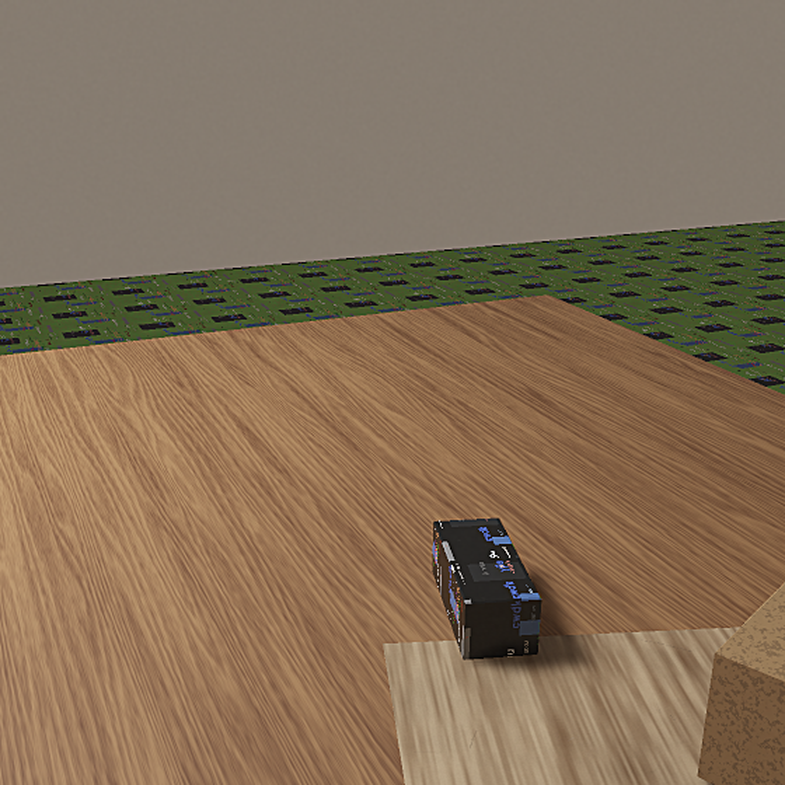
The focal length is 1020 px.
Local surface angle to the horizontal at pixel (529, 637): 90°
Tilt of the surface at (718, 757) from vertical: 0°
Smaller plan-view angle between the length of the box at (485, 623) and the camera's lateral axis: 82°
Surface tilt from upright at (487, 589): 90°
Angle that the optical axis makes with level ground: 20°
